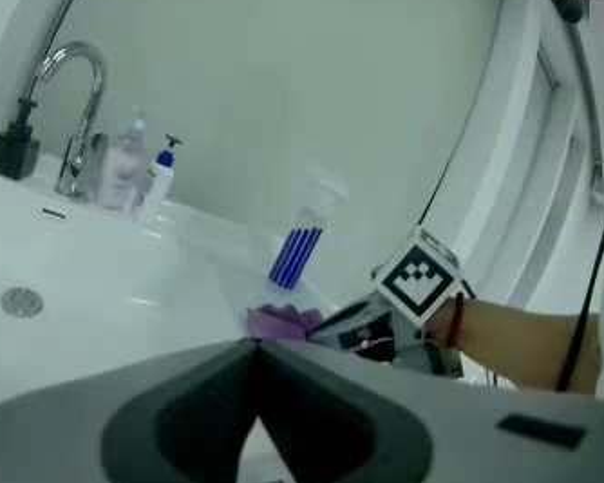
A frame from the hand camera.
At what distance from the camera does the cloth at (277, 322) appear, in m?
Maybe 0.339 m.
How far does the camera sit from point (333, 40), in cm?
Close to 73.1 cm.
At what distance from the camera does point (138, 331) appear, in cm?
Looks like 39.6 cm.
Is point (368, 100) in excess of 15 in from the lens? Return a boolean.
true
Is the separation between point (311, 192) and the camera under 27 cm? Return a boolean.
false
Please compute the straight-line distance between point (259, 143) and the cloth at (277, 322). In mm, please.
About 588 mm, straight-line.
